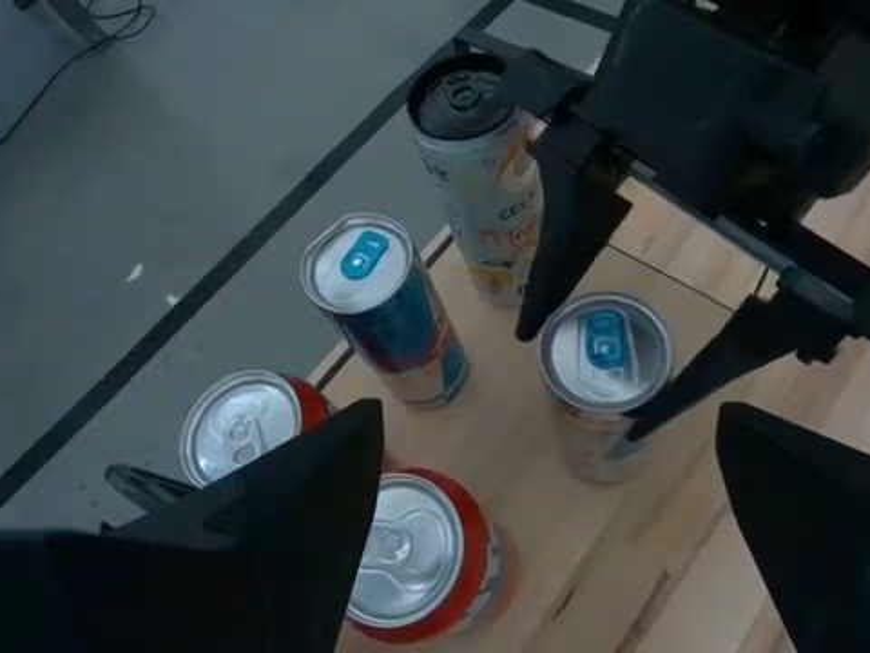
> Reading this image like a line of Arabic text, which would you reach first, the blue-topped can seen at [606, 345] or the blue can seen at [368, 283]?
the blue-topped can
> If you push the blue-topped can seen at [606, 345] toward the centre of the photo, on which side of it are you, left or right?
right
> Reading the photo as a north-up map, which of the red aluminium drink can seen at [437, 579] or the blue-topped can seen at [606, 345] would you reach first when walking in from its northern edge?
the blue-topped can
> Reading the photo as a north-up map, which of the blue-topped can seen at [606, 345] or the red aluminium drink can seen at [437, 579] would you reach first when walking in from its southern edge?
the red aluminium drink can
